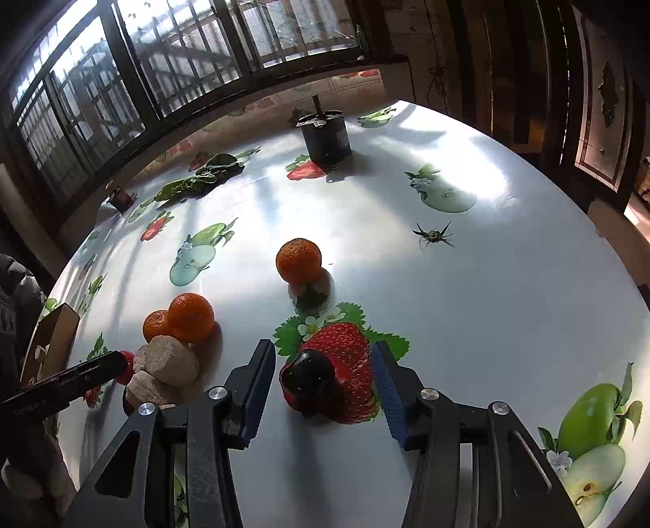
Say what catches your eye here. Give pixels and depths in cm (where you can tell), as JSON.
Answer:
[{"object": "lone orange", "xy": [298, 260], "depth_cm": 16.0}, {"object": "dark red date", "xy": [310, 377], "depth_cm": 11.3}, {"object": "chunks", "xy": [170, 365], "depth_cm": 12.8}, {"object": "oranges", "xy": [190, 317], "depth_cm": 15.1}, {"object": "cardboard tray", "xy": [53, 341]}]

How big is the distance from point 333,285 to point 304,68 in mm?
1269

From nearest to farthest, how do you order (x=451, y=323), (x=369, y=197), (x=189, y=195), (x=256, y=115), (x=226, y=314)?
(x=451, y=323) < (x=226, y=314) < (x=369, y=197) < (x=189, y=195) < (x=256, y=115)

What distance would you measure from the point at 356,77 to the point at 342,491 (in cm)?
63.7

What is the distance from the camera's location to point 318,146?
28.4 cm

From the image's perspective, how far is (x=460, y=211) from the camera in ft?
0.58

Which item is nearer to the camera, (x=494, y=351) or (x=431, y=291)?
(x=494, y=351)

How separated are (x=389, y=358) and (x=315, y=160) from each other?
0.28m

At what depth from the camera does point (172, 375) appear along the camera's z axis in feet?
0.43

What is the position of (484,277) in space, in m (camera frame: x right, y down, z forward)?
(0.107, -0.002, 0.138)

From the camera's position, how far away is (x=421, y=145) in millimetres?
255

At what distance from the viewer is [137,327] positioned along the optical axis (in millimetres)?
197

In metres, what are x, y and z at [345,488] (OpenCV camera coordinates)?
(0.012, 0.100, 0.088)

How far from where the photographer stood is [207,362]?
155 millimetres

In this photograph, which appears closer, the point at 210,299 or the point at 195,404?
the point at 195,404

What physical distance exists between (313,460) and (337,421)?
25mm

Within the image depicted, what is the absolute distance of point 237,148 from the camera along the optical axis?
0.48 meters

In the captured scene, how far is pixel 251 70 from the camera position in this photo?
88.2cm
